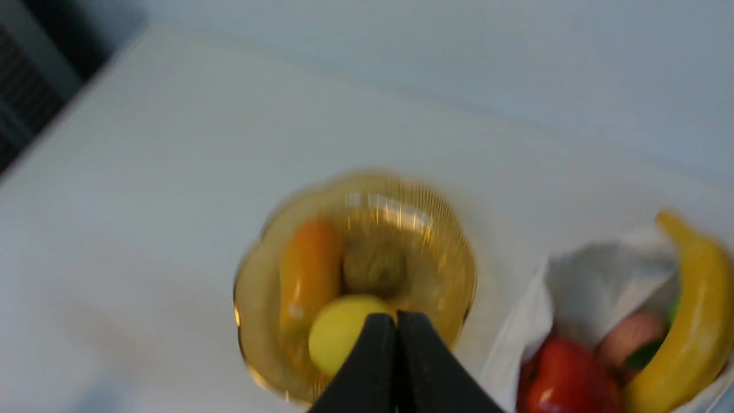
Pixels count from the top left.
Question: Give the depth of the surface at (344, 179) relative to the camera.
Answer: The surface at (344, 179) sits about 0.585 m away.

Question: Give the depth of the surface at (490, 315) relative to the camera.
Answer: The surface at (490, 315) sits about 0.487 m away.

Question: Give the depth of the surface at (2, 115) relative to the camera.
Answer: The surface at (2, 115) sits about 0.817 m away.

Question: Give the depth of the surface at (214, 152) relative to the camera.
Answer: The surface at (214, 152) sits about 0.657 m away.

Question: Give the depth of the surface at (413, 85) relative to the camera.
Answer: The surface at (413, 85) sits about 0.647 m away.

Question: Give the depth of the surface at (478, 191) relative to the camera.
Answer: The surface at (478, 191) sits about 0.578 m away.

